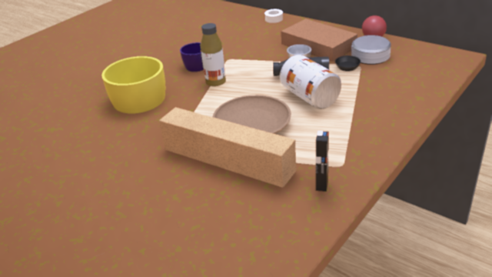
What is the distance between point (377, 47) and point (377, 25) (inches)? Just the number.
4
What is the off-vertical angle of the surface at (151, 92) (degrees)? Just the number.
4
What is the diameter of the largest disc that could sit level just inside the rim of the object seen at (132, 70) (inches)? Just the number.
5
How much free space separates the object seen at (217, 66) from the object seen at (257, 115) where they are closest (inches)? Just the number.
4
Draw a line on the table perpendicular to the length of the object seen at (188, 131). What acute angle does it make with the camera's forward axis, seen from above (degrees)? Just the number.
31
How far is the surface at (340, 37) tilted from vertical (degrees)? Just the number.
90
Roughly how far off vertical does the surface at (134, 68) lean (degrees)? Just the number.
2
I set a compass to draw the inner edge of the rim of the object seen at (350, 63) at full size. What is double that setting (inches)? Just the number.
2
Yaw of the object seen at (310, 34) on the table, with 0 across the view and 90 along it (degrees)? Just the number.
46
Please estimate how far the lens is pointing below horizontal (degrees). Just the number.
35
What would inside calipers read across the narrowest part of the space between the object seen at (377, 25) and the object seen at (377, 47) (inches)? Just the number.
1
